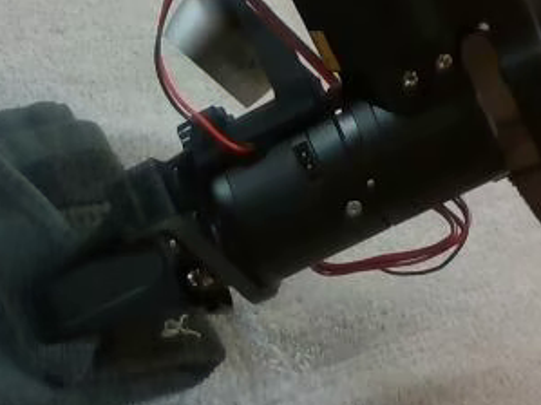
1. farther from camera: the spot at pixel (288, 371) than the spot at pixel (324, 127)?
Yes
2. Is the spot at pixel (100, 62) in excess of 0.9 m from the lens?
No
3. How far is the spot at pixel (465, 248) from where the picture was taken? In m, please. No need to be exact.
0.63 m
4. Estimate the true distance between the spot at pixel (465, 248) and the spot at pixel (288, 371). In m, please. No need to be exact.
0.18 m
